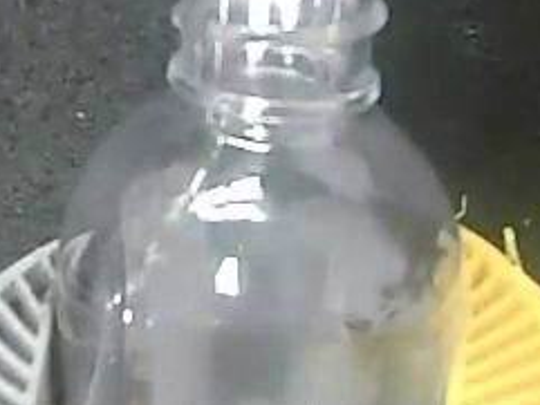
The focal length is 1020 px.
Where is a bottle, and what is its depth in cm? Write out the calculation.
Position in the image: (261, 309)
Edges: (57, 300), (460, 300)
Apparent size = 460 - 57 = 403 px
Actual size ≈ 4.3 cm
Distance = focal length * actual size / apparent size = 1020 * 4.3 / 403 = 10.9 cm
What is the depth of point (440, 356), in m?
0.106
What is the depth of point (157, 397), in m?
0.102
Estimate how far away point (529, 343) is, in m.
0.107
